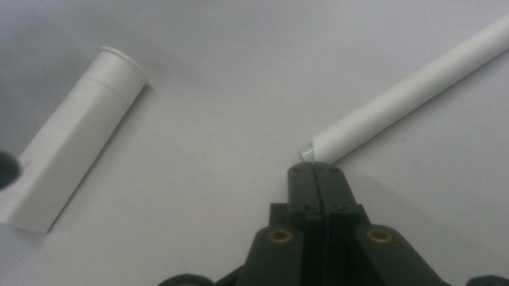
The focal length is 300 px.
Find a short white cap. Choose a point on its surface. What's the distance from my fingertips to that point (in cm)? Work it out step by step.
Where the fingertips would meet: at (309, 189), depth ~ 11.2 cm
Short white cap: at (69, 138), depth ~ 13.2 cm
Ahead = object depth - fingertip depth = 13.2 - 11.2 = 2.0 cm
Right of the fingertips ~ -10.5 cm
Down from the fingertips ~ -2.1 cm
Distance = sqrt(ahead**2 + right**2 + down**2) = sqrt(2.0**2 + (-10.5)**2 + (-2.1)**2) = 10.9 cm
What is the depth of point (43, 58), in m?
0.201
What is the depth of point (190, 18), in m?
0.186
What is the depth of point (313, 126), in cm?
13.2
